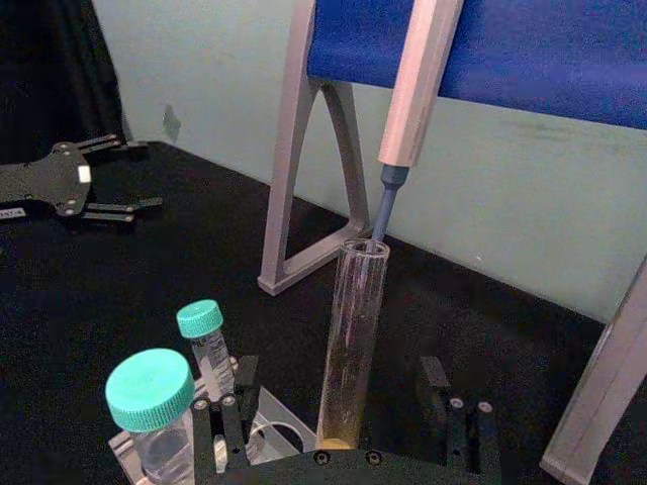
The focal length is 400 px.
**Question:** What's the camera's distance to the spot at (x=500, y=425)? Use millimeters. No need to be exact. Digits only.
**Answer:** 278

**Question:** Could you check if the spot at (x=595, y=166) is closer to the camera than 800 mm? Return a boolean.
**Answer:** true

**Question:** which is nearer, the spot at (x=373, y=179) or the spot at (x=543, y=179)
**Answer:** spot at (x=543, y=179)

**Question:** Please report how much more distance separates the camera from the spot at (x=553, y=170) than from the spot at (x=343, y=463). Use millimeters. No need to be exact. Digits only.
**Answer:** 242

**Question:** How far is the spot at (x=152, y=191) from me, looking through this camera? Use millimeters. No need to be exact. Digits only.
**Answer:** 623

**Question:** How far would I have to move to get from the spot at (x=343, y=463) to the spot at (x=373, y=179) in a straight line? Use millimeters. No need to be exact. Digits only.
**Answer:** 410

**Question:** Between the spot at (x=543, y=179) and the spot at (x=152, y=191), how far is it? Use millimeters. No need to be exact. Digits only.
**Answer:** 537

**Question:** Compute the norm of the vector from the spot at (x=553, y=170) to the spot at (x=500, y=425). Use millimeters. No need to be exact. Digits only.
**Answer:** 215

